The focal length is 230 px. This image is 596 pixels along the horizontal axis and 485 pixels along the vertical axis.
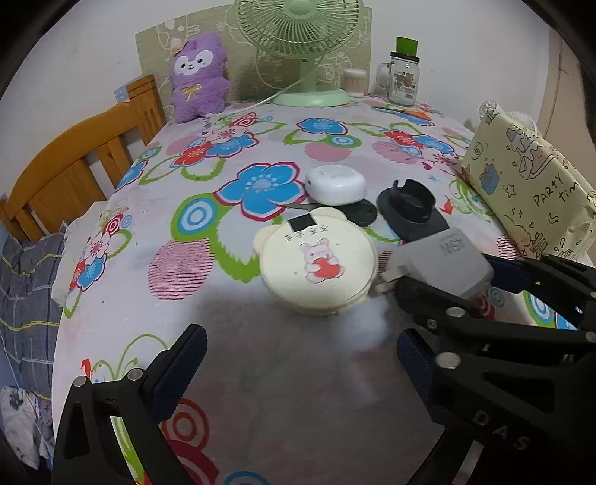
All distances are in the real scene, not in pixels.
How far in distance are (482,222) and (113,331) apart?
326 mm

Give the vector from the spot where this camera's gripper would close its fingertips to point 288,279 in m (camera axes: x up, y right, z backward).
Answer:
(0.024, -0.006, -0.001)

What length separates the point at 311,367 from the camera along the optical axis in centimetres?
10.8

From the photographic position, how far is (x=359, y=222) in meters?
0.165

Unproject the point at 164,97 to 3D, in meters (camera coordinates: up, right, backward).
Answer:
(0.412, -0.344, -0.390)

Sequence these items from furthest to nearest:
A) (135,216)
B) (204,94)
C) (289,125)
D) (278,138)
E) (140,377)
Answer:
(204,94) > (289,125) > (278,138) > (135,216) > (140,377)

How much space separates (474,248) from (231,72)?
1.979 feet

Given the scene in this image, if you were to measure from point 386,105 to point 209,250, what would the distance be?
0.499 meters

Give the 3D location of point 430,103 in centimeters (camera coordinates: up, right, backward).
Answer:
(52.1, 43.1, -53.5)

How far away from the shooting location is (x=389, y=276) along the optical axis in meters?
0.113

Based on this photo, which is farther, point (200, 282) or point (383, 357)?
point (200, 282)

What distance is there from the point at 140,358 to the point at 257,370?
77 millimetres

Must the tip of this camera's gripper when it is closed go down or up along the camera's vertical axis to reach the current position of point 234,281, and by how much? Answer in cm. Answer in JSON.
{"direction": "up", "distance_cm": 2.1}

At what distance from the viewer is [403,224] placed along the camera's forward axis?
0.161 meters

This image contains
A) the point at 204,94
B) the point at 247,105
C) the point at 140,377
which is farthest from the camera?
the point at 247,105

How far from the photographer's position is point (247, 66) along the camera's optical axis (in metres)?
0.397

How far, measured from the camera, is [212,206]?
18.9 cm

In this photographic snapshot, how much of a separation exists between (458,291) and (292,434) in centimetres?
10.8

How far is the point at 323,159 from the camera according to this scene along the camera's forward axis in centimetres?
22.9

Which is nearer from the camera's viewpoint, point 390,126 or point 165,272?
point 165,272

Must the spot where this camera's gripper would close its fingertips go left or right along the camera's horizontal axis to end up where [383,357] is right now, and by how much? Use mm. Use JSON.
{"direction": "right", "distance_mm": 44}

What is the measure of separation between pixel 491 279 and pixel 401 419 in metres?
0.094

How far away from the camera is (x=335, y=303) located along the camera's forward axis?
0.122 metres

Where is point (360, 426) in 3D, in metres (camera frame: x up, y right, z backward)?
(-0.080, 0.029, -0.087)

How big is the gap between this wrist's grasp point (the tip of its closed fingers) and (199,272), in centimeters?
7.5

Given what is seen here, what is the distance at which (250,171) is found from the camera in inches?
8.67

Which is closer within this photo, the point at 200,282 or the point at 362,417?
the point at 362,417
